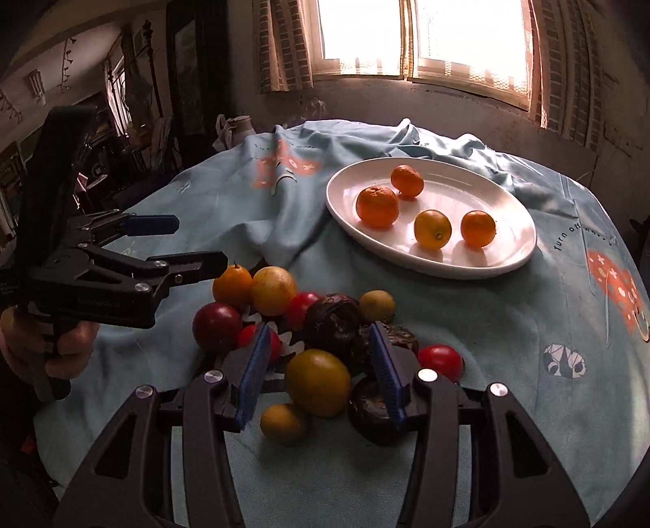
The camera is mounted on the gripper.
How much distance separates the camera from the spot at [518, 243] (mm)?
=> About 204 millimeters.
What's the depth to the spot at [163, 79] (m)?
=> Close to 1.225 meters.
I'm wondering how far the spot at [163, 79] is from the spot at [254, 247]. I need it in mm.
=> Best guess: 2072 millimeters.
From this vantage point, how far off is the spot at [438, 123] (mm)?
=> 858 millimeters or so.
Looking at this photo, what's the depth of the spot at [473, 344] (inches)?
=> It's 6.2 inches away.
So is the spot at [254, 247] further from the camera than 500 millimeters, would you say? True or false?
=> False.
